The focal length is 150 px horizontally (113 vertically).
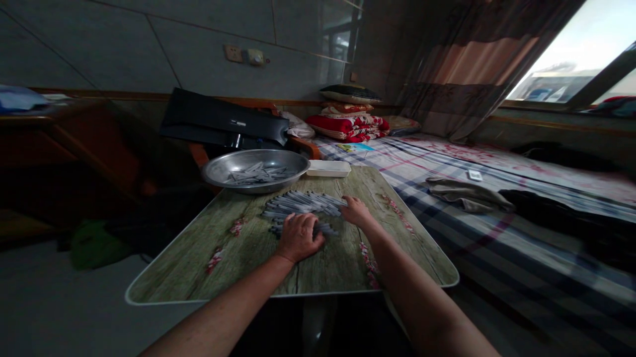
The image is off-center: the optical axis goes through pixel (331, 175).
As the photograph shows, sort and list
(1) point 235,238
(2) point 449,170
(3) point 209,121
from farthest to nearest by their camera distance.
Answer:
(2) point 449,170
(3) point 209,121
(1) point 235,238

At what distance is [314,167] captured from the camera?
0.805 metres

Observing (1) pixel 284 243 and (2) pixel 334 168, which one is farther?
(2) pixel 334 168

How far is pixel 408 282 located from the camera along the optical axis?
0.268 meters

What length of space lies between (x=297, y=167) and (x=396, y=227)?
49.2 centimetres

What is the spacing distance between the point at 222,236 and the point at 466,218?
814 millimetres

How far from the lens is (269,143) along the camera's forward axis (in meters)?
1.061

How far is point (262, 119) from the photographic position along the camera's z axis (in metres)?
1.110

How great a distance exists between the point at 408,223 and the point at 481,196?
415 mm

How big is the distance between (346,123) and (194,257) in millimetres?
1241

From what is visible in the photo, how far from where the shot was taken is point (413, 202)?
67.7 cm

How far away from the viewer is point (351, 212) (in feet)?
1.292

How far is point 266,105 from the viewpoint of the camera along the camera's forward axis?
1.174m

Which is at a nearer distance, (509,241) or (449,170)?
(509,241)

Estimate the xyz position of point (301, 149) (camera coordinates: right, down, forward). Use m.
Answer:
(-0.253, -0.295, 1.309)

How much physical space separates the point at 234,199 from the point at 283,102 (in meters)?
1.141

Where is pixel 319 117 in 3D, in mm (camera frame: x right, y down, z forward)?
(-110, -706, 1403)

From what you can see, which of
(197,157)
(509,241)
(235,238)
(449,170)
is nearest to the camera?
(235,238)

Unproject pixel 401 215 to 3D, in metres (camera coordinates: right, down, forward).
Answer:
(0.236, 0.178, 0.520)

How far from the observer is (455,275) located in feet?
1.165

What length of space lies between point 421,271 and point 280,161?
632 mm

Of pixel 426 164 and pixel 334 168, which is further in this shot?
pixel 426 164

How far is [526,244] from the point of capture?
493mm
